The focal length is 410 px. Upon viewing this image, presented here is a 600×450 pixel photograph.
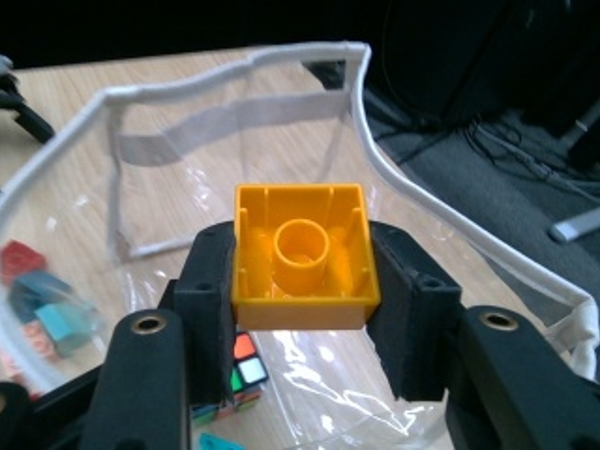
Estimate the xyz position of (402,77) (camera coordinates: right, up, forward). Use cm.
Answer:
(39.8, 58.0, 164.2)

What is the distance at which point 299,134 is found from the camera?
1.781 ft

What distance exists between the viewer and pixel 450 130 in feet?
5.957

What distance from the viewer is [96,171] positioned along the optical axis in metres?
0.421

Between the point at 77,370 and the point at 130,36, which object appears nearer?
the point at 77,370

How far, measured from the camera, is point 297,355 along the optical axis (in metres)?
0.350

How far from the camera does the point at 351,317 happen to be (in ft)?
0.302

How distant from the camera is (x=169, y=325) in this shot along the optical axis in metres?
0.064

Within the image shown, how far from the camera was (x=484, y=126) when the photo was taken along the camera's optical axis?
6.288 ft

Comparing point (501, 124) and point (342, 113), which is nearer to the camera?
point (342, 113)

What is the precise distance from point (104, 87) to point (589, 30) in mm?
1930

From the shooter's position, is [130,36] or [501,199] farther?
[501,199]

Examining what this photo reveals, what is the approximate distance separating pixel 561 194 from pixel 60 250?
1.875m

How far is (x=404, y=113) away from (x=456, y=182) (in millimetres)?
365

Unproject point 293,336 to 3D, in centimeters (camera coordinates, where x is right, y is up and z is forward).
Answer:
(-0.7, -9.8, 35.9)

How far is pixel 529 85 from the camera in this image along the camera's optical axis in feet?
6.156

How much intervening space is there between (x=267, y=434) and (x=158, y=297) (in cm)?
14.4
